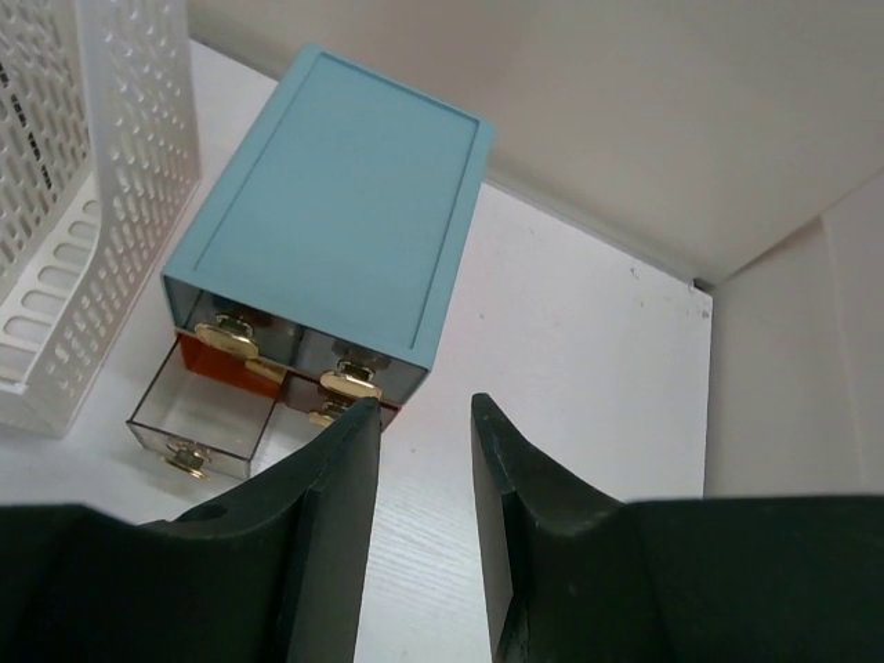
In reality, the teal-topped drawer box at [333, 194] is 15.9 cm wide.
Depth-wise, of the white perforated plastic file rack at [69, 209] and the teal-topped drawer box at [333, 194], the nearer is the teal-topped drawer box.
